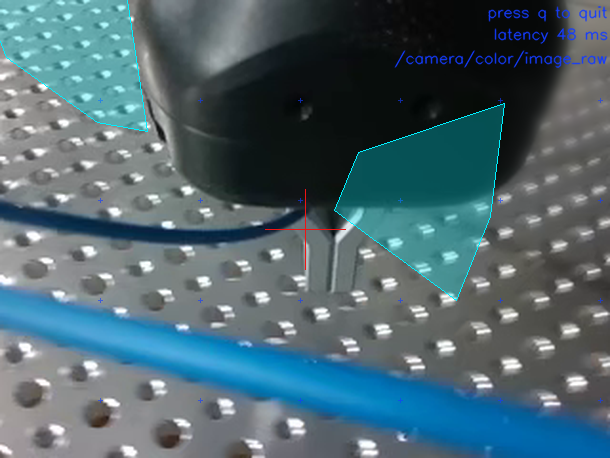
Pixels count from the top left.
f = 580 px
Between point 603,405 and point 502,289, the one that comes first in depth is point 603,405.
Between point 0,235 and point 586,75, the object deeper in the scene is point 586,75.
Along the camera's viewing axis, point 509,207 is 9.2 inches out.
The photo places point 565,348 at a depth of 7.4 inches.
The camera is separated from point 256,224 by 8.2 inches.
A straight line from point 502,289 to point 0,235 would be 6.7 inches long.
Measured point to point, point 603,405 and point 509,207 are 3.3 inches apart.
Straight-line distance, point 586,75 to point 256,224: 8.4 inches.
